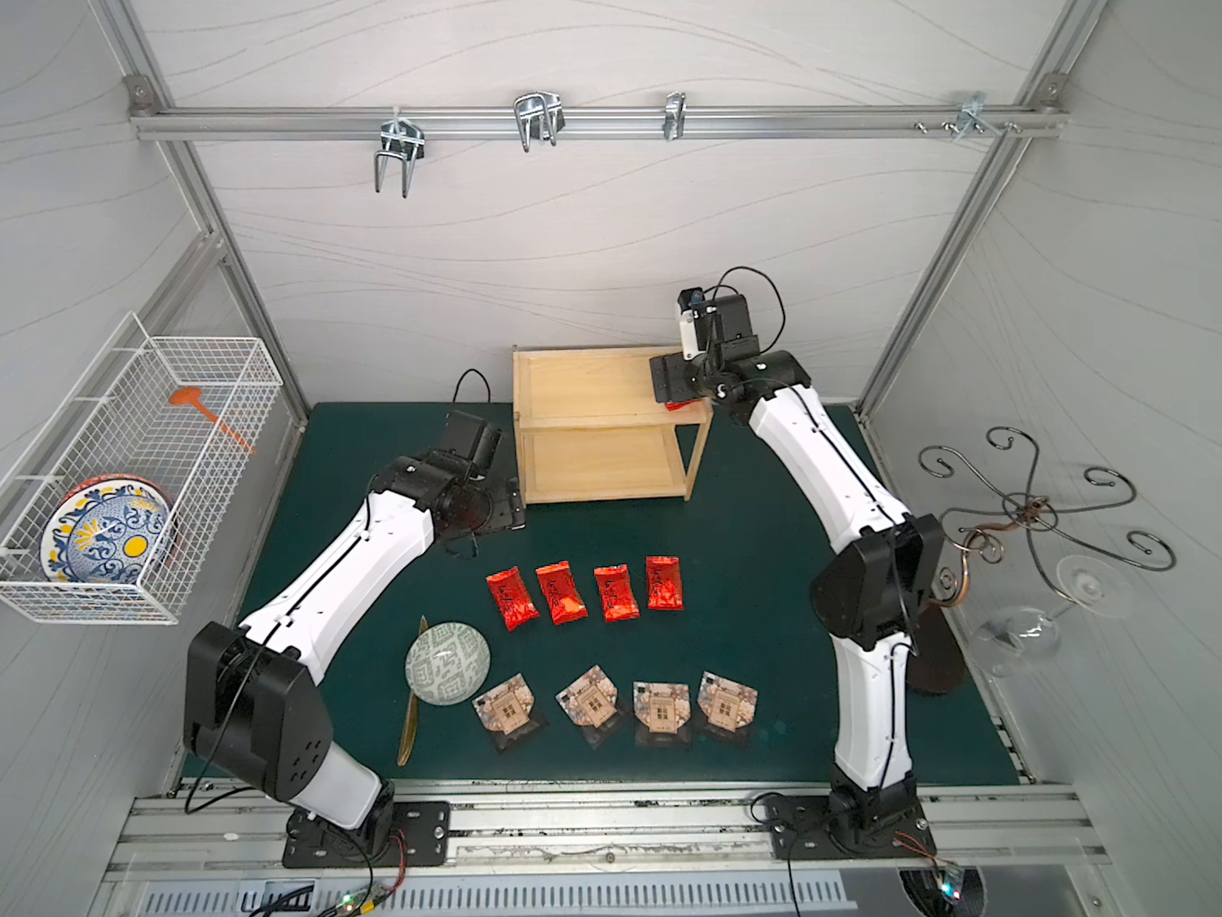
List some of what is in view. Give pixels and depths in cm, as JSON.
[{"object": "metal clamp hook", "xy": [972, 117], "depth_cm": 78.0}, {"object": "aluminium top rail", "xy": [574, 122], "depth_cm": 80.0}, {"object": "metal loop hook", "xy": [540, 110], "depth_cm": 77.9}, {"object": "small metal hook", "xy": [674, 123], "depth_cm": 79.6}, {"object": "metal scroll glass holder", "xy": [1009, 464], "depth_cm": 72.9}, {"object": "wine glass", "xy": [1088, 585], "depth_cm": 60.0}]
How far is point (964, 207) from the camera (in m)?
0.938
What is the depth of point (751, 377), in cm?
64.5
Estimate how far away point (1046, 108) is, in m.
0.789
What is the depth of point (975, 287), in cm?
95.7
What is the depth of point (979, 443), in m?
0.748
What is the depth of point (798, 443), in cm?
60.7
